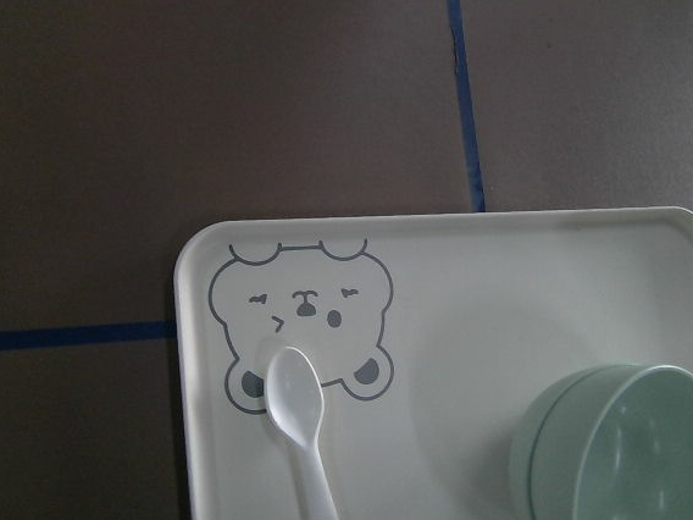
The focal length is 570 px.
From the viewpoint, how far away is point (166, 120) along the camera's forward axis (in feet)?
1.107

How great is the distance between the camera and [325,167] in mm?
358

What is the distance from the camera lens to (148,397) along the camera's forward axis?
31.4 centimetres

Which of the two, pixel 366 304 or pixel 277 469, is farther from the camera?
pixel 366 304

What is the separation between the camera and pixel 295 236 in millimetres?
346

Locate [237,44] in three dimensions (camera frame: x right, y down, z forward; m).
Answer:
(-0.068, -0.135, 0.354)

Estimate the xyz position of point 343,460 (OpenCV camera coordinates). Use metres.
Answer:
(-0.002, 0.117, 0.333)

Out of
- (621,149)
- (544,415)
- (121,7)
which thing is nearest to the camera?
(544,415)

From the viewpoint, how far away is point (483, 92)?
394 mm

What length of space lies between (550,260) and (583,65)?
153mm

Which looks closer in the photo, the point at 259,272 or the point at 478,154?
the point at 259,272

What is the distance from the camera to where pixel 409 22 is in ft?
1.268

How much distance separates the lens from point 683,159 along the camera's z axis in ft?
1.407

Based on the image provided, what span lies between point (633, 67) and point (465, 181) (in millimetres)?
174

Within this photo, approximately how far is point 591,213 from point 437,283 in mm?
128

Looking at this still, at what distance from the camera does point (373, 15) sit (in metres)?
0.381

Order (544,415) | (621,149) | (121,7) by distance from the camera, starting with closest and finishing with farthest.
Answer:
(544,415), (121,7), (621,149)

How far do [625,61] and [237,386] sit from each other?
368mm

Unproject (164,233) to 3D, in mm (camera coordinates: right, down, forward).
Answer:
(-105, -15, 329)

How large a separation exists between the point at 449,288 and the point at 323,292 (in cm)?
8.3

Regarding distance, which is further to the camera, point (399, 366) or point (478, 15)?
point (478, 15)

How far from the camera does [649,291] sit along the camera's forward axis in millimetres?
403

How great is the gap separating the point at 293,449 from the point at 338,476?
3.2 cm
